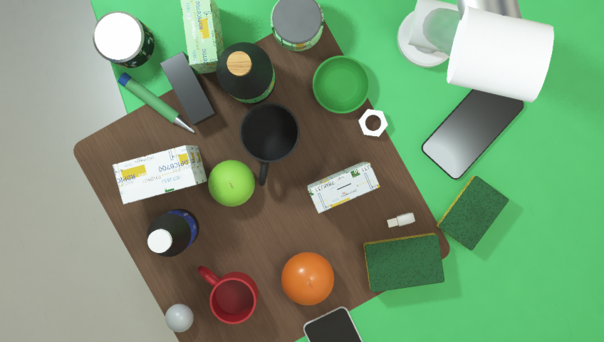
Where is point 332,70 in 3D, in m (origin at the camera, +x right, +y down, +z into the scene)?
(0.046, -0.154, 1.595)

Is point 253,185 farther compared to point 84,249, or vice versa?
point 84,249

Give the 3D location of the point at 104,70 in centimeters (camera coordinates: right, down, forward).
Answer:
(-43.8, -22.3, 231.7)

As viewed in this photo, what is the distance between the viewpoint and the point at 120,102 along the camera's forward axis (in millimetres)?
2318

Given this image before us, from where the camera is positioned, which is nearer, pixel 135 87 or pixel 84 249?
pixel 135 87

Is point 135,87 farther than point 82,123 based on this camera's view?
No

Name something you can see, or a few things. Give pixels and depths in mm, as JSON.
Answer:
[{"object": "mug", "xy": [231, 295], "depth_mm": 1604}, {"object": "bottle", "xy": [246, 73], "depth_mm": 1302}]

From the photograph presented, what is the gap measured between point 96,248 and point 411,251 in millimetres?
981

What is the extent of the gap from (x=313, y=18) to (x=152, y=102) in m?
0.28

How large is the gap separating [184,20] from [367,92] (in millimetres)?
309

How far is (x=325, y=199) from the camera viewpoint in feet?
4.73

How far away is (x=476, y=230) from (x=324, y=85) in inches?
12.48

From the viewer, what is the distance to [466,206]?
5.163 feet

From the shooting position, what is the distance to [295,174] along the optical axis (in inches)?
63.17

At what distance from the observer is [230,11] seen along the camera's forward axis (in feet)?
5.25

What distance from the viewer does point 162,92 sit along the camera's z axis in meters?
1.60

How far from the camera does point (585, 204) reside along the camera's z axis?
1.60 m

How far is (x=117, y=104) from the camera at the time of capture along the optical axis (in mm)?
2318
